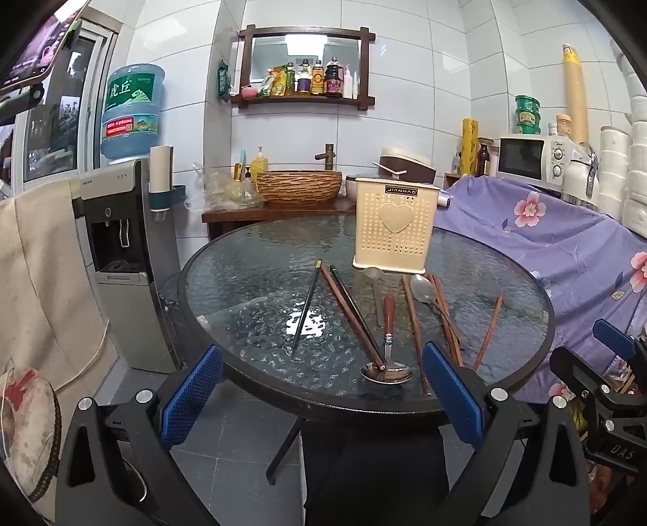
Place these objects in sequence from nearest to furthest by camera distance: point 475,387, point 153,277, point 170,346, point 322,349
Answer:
1. point 475,387
2. point 322,349
3. point 153,277
4. point 170,346

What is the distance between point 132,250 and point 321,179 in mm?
781

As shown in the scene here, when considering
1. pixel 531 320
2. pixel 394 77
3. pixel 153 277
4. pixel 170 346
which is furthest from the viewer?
pixel 394 77

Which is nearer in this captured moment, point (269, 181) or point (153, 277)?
point (153, 277)

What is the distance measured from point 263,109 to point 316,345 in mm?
1335

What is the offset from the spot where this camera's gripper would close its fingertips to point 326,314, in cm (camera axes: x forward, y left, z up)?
(17.8, -0.5, -1.8)

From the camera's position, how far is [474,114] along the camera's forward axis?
1131 mm

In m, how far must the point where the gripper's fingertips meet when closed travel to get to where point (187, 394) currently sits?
0.08

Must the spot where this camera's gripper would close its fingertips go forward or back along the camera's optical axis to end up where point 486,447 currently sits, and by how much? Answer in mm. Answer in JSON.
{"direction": "back", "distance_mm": 89}

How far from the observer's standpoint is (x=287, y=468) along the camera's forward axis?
2.138 feet

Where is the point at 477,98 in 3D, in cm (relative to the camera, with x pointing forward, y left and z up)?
(104.8, -97.9, 109.9)

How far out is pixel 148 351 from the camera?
2.877 feet

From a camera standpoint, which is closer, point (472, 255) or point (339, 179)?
point (472, 255)

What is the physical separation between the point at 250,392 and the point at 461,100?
179.8 centimetres

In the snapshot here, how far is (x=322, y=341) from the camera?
26.1cm

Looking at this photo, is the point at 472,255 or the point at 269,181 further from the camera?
the point at 269,181

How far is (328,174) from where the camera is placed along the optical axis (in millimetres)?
941

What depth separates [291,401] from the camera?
19.0cm

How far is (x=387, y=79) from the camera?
1.08 m

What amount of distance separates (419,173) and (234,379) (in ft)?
3.95

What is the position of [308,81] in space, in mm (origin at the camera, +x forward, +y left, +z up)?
(1001, 74, 985)

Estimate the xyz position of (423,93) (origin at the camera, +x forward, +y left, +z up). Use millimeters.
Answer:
(1114, -600, 1070)

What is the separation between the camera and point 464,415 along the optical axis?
6.3 cm

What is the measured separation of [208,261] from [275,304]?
0.721ft

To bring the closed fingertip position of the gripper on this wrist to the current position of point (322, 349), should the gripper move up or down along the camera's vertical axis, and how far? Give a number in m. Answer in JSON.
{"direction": "down", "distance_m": 0.045}

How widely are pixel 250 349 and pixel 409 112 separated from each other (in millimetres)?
1489

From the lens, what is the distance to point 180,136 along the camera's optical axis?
2.609 feet
